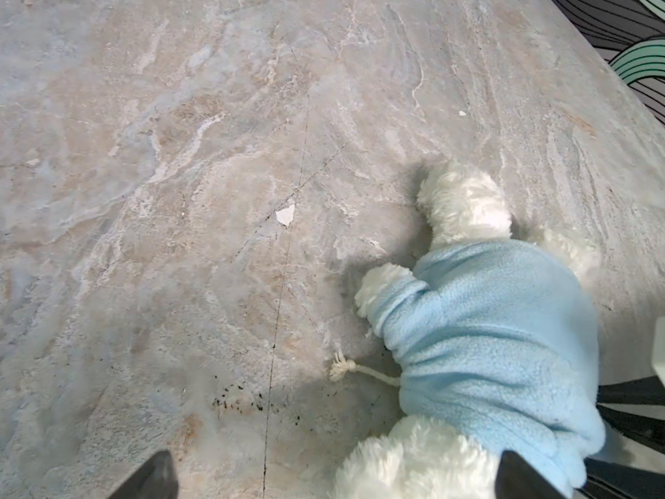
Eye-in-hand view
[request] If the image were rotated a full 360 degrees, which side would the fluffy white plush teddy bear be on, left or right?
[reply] right
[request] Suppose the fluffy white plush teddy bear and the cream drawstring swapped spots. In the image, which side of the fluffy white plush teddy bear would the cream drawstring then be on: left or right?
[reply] right
